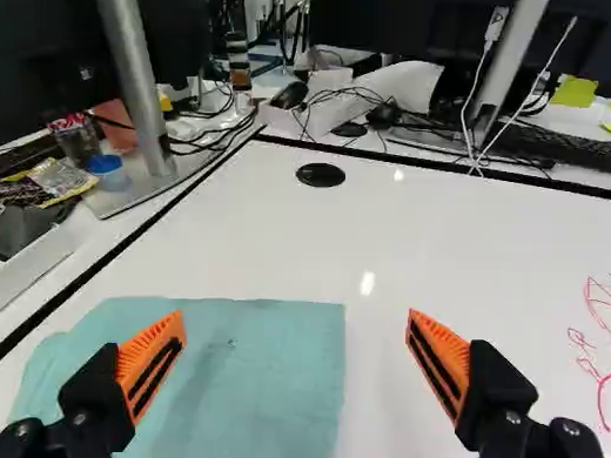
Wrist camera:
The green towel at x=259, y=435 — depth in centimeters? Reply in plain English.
In this image, the depth of the green towel at x=259, y=435 is roughly 17.9 cm.
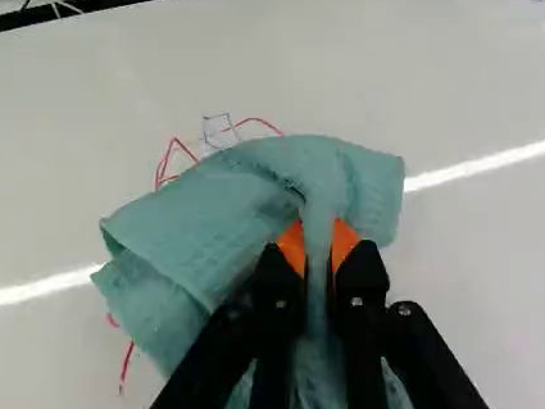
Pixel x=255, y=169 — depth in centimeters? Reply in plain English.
In this image, the depth of pixel x=255, y=169 is roughly 20.2 cm.
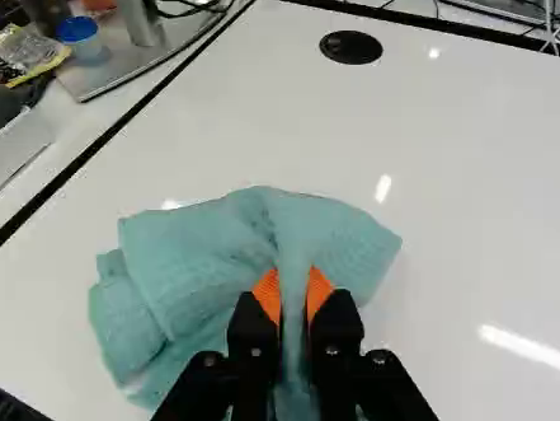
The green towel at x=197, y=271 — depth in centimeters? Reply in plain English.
In this image, the depth of the green towel at x=197, y=271 is roughly 18.1 cm.
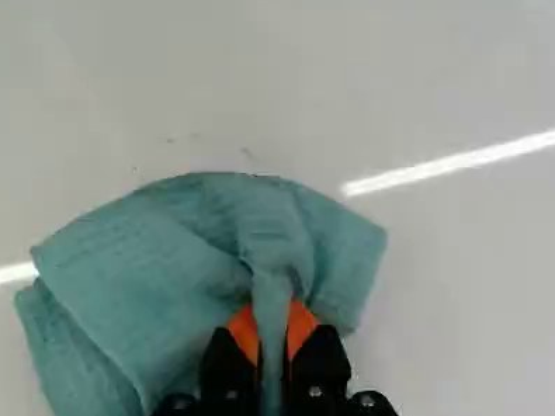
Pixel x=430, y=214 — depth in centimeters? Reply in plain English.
In this image, the depth of pixel x=430, y=214 is roughly 23.5 cm.
